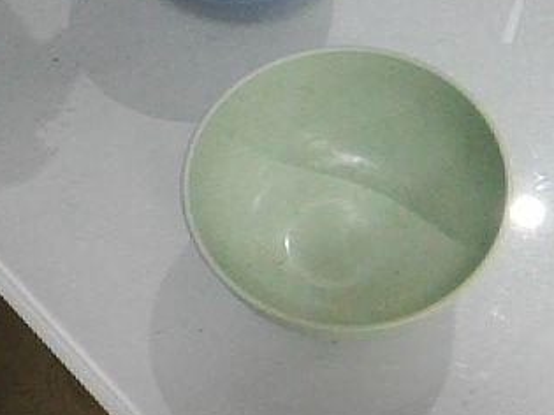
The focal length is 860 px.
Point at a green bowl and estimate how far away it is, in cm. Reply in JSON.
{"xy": [345, 174], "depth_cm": 39.9}
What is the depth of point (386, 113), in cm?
38.4
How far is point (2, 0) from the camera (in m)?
0.46
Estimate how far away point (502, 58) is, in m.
0.45
